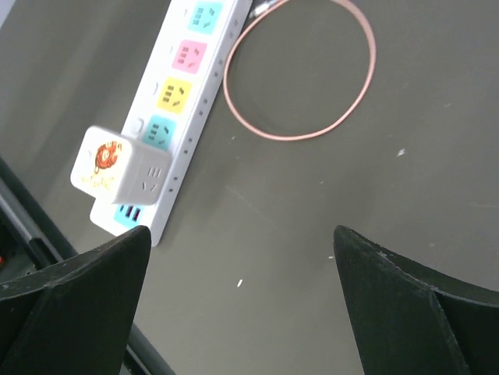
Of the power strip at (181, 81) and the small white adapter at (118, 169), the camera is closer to the small white adapter.
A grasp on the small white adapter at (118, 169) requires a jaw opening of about 7.6 cm.
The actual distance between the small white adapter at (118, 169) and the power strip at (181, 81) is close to 11.5 cm.
